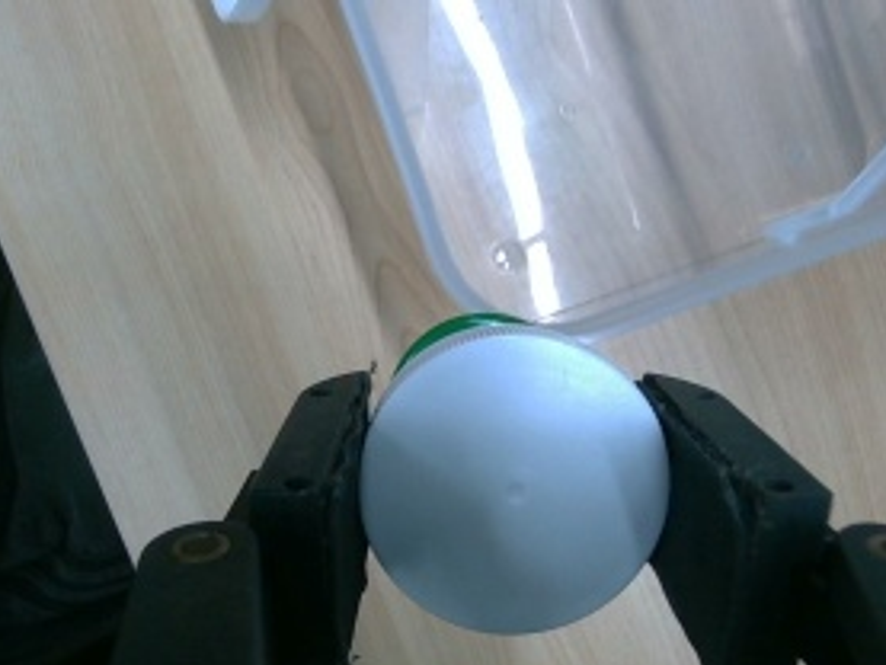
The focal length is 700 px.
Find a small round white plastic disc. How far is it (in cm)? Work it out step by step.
Position in the image: (516, 471)
Edges: (363, 479), (670, 479)
Size in pixels = 670 − 363 = 307 px
Actual size ≈ 3.8 cm
Distance from the camera = focal length × actual size ÷ size in pixels = 700 × 3.8 ÷ 307 = 8.7 cm
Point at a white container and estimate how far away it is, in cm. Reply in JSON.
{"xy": [654, 148], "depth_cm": 26.7}
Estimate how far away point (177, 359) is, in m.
0.266
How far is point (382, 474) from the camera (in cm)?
8.4
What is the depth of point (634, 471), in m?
0.084
